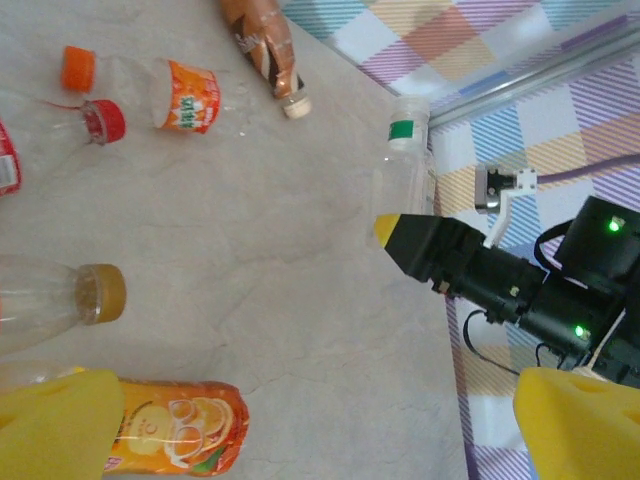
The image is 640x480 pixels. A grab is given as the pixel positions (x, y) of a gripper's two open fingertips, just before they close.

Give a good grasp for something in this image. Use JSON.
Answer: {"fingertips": [[58, 116], [125, 141]]}

